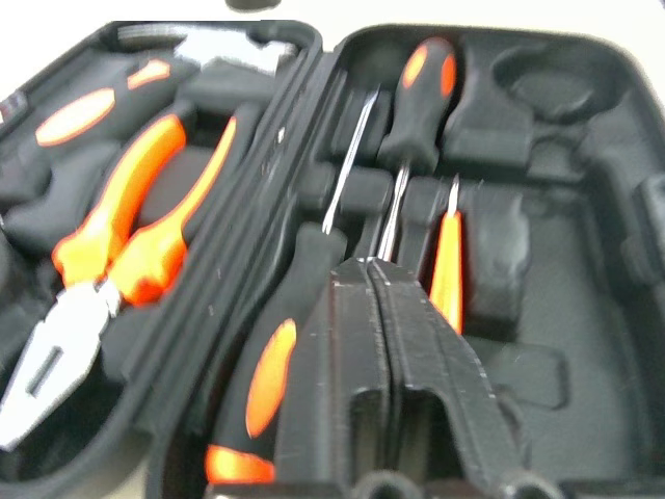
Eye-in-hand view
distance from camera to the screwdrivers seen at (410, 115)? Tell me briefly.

The screwdrivers seen at (410, 115) sit 17.2 centimetres from the camera.

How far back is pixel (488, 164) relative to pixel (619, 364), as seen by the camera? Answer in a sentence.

The camera's distance to pixel (488, 164) is greater than its distance to pixel (619, 364) by 4.6 centimetres.

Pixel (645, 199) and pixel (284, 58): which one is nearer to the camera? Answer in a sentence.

Comparing how far pixel (645, 199) and pixel (284, 58) are from the camera, the nearer is pixel (645, 199).

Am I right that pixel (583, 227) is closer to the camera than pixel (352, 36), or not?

Yes.

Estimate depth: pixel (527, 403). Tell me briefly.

The picture puts pixel (527, 403) at a depth of 11.5 centimetres.

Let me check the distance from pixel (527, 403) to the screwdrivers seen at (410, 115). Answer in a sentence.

Taking depth into account, pixel (527, 403) and the screwdrivers seen at (410, 115) are 11.8 centimetres apart.

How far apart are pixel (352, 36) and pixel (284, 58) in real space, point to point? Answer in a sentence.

Taking depth into account, pixel (352, 36) and pixel (284, 58) are 3.8 centimetres apart.

